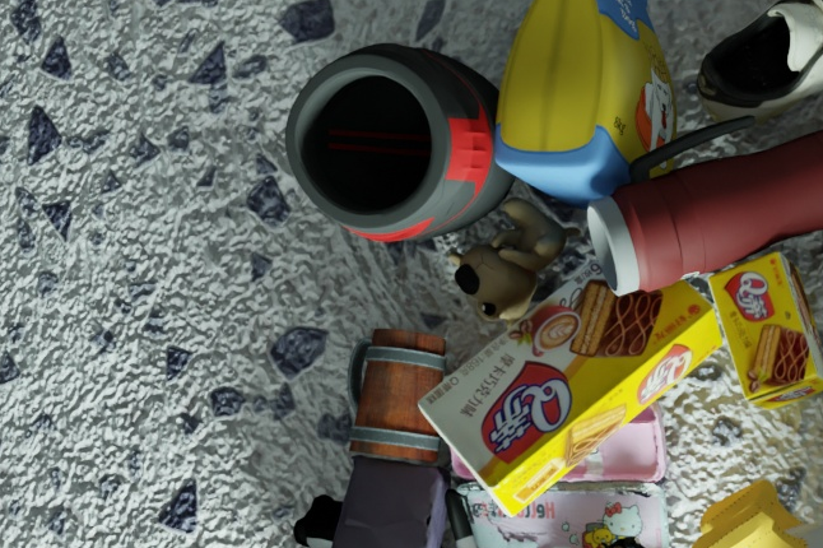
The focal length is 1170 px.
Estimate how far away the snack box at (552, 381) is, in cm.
94.9
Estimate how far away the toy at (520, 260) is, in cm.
101.5
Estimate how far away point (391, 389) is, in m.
1.026
